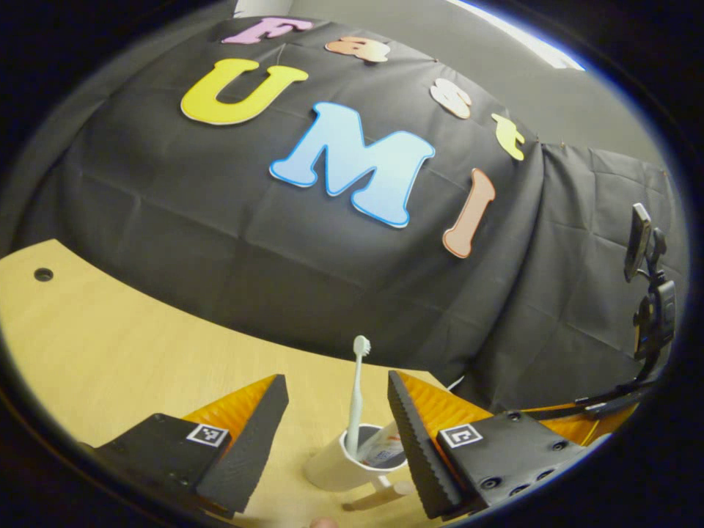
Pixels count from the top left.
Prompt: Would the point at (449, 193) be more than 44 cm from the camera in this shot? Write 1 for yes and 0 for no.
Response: 1

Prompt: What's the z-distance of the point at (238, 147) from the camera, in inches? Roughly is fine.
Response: 20 in.

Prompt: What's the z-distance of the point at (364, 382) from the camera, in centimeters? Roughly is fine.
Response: 48 cm.

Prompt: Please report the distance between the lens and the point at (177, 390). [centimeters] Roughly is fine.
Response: 21 cm.

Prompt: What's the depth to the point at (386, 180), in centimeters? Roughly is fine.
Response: 64 cm.

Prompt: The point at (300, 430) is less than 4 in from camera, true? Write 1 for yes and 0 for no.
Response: 0

